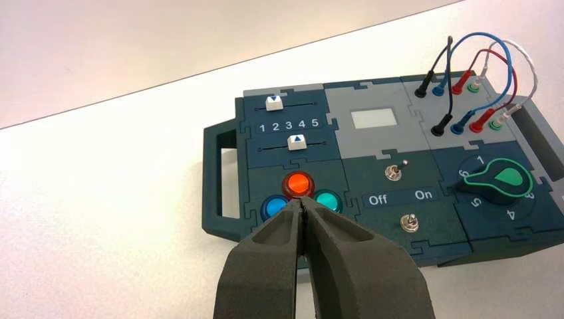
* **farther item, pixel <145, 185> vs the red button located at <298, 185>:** pixel <145, 185>
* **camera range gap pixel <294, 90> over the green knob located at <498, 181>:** 8.3 centimetres
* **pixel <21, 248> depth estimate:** 34.8 centimetres
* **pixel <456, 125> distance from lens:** 31.7 centimetres
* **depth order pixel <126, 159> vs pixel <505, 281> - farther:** pixel <126, 159>
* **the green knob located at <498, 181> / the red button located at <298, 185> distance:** 18.9 centimetres
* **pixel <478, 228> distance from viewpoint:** 26.8 centimetres
